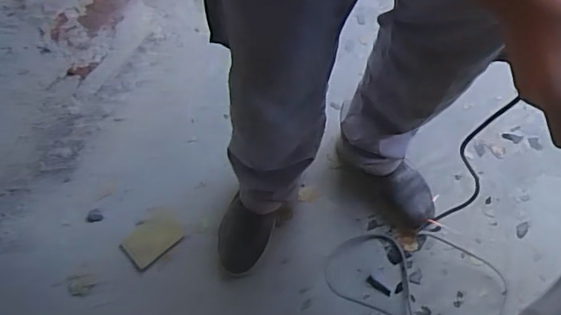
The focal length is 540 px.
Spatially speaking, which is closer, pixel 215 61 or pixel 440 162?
pixel 440 162

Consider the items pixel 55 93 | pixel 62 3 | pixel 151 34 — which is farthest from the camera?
pixel 151 34

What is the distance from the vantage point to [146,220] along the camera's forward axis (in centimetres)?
113.7

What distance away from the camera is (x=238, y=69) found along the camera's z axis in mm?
708

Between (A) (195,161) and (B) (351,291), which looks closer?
(B) (351,291)

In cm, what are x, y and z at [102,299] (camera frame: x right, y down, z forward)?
(-33.0, 26.5, 108.7)

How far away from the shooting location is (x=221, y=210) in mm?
1136

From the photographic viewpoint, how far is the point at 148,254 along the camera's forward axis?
3.648 feet

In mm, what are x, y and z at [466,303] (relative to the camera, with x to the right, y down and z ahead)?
(352, 276, 1011)

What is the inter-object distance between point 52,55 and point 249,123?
1.719 feet

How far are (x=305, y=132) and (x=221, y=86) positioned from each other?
427 mm

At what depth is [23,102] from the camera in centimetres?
108.4

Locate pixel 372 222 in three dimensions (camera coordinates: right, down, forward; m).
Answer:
(0.185, 0.130, 1.080)

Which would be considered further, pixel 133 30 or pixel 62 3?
pixel 133 30

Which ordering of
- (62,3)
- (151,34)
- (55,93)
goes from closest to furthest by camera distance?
(62,3) → (55,93) → (151,34)

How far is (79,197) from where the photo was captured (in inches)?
46.33

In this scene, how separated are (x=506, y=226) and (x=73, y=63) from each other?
0.933m

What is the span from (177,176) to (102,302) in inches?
10.83

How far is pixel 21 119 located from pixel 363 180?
2.192ft

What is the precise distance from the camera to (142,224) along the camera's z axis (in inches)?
44.57

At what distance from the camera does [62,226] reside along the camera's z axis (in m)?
1.157

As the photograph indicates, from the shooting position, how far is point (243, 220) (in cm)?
107.9

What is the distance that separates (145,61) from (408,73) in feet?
2.309
